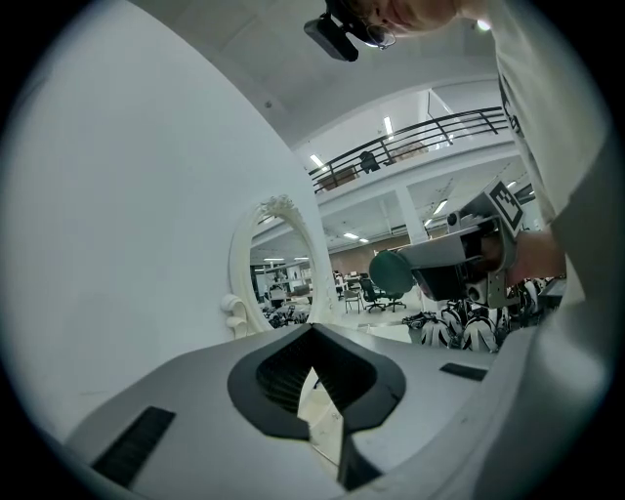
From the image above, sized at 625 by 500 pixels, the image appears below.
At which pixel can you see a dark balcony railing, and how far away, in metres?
(419,147), 2.416 metres

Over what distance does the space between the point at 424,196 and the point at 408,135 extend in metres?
1.630

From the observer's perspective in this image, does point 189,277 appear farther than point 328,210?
No

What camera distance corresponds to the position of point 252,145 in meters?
0.678

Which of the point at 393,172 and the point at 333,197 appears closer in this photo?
the point at 393,172

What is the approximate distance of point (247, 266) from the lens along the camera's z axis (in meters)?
0.453

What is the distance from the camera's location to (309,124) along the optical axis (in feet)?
11.742

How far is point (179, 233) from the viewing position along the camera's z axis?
13.06 inches

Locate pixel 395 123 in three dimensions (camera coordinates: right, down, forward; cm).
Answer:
(252.9, -393.2, 334.9)

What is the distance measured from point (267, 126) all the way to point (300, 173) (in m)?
0.431

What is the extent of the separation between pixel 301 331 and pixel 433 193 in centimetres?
479.8

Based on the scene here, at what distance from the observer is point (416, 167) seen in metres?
2.296

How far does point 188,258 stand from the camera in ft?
1.131

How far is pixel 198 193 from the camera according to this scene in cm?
40.0

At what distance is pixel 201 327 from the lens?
0.323 m

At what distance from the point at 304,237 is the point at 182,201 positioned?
61.3cm

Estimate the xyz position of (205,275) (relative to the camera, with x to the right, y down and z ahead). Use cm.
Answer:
(-31.4, 7.3, 37.6)
